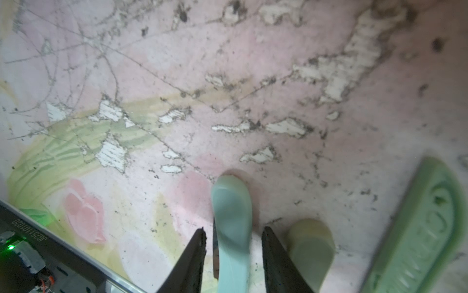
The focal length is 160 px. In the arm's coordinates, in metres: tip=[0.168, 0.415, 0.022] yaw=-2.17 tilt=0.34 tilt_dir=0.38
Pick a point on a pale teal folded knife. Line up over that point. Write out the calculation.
Pale teal folded knife: pixel (231, 203)
Going straight down, the gripper lands at: (232, 237)
Error right in the picture ~ -0.001 m
Error up in the picture ~ 0.022 m
Picture right, in the arm's axes = (cos(yaw), sin(yaw)) = (cos(-2.17), sin(-2.17)) = (-0.564, -0.826)
Picture up, in the arm's axes = (-sin(yaw), cos(yaw)) = (0.826, -0.564)
Move = error right * picture right + error up * picture up = -0.001 * (-0.564, -0.826) + 0.022 * (0.826, -0.564) = (0.019, -0.012) m
Goal = tip + move = (0.168, 0.415) + (0.019, -0.012) = (0.187, 0.403) m
Length of the move = sqrt(0.019**2 + (-0.012)**2) = 0.022 m
Lined up already (within 0.02 m)? 0.022 >= 0.02, so no
